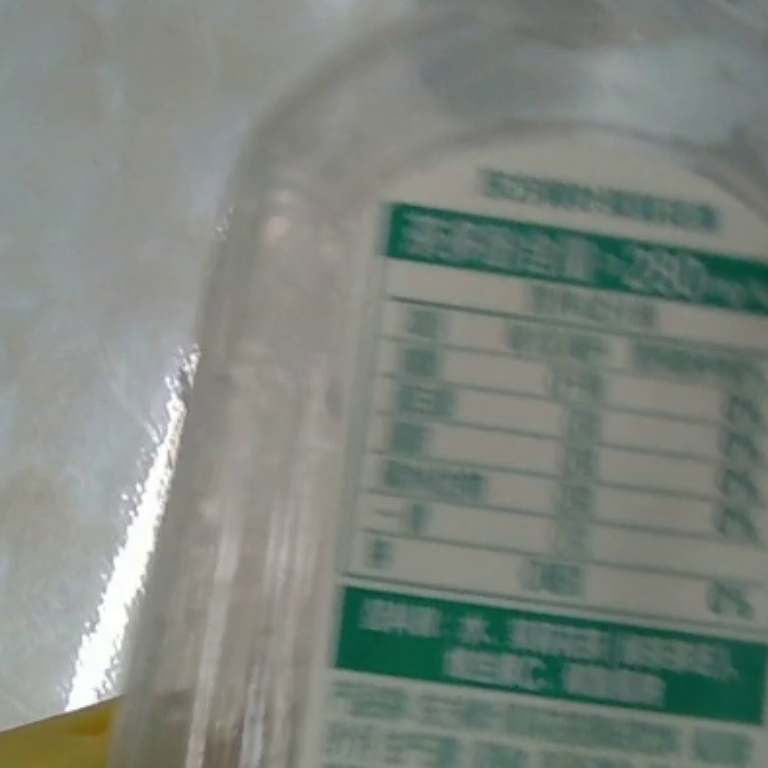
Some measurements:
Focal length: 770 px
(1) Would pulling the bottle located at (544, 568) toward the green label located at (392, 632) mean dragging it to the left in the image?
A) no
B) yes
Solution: B
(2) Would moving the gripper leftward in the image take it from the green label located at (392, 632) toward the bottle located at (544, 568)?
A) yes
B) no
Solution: B
